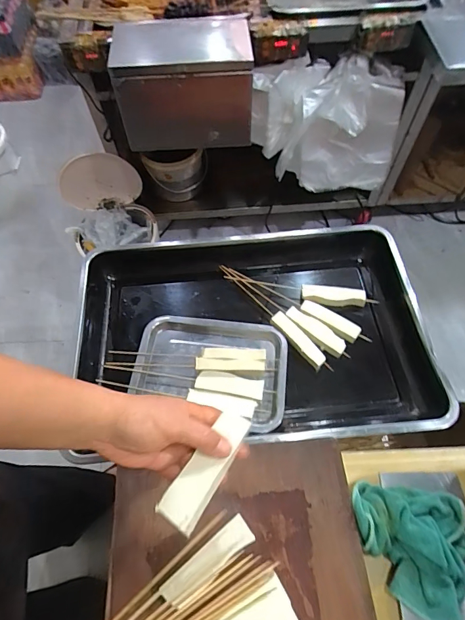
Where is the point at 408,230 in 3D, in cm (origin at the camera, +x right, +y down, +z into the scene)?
(72.9, -33.1, 156.2)

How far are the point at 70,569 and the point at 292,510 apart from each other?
0.986m

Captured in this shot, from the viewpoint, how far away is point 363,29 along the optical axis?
88.0cm

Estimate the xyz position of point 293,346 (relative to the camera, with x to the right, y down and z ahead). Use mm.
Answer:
(109, 65, 671)

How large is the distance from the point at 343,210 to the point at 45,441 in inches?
55.64

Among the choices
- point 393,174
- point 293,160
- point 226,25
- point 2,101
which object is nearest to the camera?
point 226,25

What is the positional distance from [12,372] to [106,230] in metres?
0.898

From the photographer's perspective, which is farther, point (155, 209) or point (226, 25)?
point (155, 209)

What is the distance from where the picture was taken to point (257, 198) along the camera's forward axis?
4.845ft

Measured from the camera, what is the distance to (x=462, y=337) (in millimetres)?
1401

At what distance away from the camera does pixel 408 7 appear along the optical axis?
87.0 cm

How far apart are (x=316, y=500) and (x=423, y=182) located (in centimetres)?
139.6

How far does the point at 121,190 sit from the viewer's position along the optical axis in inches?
48.18

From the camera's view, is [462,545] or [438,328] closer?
[462,545]

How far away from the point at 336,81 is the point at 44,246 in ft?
4.321

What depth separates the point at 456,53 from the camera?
101.5cm

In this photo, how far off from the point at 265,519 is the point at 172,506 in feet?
0.584

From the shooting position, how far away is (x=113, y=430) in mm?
360

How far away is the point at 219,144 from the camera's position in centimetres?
95.8

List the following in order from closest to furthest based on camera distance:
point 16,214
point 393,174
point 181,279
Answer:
point 181,279 < point 393,174 < point 16,214

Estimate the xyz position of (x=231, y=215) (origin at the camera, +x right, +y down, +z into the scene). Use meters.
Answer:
(-0.004, -0.383, 1.520)

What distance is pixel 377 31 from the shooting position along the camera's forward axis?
878 mm

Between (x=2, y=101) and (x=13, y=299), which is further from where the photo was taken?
(x=2, y=101)
